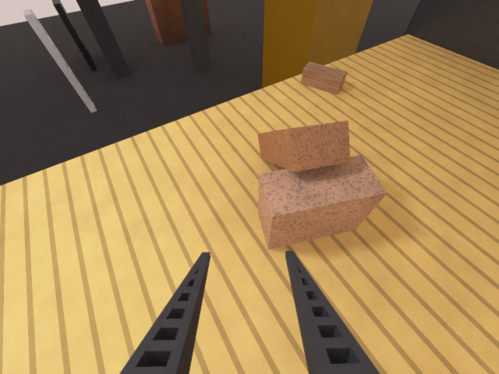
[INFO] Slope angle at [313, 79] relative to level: 90 degrees
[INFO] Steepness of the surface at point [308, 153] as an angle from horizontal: 48 degrees
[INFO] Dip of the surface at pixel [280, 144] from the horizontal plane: 90 degrees
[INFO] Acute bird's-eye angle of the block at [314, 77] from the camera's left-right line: 32 degrees
